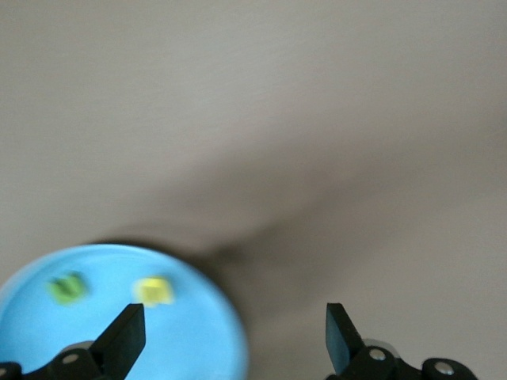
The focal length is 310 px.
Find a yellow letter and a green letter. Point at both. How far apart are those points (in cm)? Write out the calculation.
Yellow letter: at (153, 290), depth: about 25.1 cm
Green letter: at (66, 287), depth: about 24.8 cm
Offset in the image plane: about 7.0 cm
Depth offset = 25.1 - 24.8 = 0.3 cm
Total distance = sqrt(offset in the image plane^2 + depth offset^2) = sqrt(7.0^2 + 0.3^2) = 7.0 cm
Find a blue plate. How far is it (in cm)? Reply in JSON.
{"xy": [190, 340], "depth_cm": 26.5}
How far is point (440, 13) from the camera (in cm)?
22.7
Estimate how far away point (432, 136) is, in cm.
24.5
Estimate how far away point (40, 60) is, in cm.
22.2
